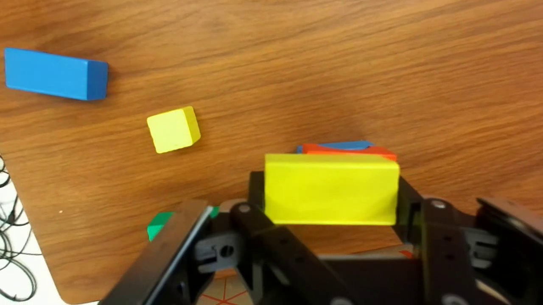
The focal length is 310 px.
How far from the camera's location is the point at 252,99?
256mm

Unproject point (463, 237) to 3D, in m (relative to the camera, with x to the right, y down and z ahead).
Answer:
(0.059, 0.026, 0.096)

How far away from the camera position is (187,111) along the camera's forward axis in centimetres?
24.0

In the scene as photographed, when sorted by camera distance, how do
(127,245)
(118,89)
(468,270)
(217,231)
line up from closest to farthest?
(468,270), (217,231), (118,89), (127,245)

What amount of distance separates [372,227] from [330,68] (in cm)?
14.6

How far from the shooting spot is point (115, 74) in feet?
0.832

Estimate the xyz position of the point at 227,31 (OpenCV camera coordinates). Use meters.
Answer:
(-0.035, -0.096, 0.245)

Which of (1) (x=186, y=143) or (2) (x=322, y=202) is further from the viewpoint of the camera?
(1) (x=186, y=143)

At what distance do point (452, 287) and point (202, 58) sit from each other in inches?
9.02

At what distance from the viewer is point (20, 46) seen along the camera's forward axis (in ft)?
0.818

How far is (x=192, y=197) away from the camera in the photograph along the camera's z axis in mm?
276

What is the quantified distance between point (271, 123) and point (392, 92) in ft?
0.334

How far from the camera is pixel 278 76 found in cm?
25.2

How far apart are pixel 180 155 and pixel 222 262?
0.551 ft

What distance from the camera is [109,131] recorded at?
264 millimetres

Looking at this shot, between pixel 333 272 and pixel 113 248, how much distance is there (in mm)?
270

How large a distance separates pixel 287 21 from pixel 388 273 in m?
0.208

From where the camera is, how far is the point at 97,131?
0.866 feet

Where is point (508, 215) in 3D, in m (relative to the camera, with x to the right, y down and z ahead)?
(0.085, 0.022, 0.112)

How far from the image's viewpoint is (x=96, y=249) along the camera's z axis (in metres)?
0.289

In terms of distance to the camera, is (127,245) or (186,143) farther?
(127,245)

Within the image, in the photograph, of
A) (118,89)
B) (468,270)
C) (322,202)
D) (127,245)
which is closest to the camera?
(468,270)

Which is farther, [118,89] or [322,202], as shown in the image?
[118,89]
